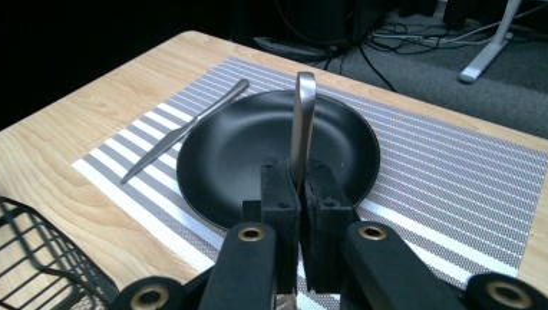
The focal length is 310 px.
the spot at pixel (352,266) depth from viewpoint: 6.6 centimeters
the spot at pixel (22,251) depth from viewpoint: 30.7 centimeters
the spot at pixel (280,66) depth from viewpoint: 49.3 centimeters
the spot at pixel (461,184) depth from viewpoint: 30.7 centimeters
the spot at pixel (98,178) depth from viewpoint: 36.3 centimeters
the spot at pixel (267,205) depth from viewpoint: 7.6 centimeters
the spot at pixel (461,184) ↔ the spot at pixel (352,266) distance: 29.2 centimeters
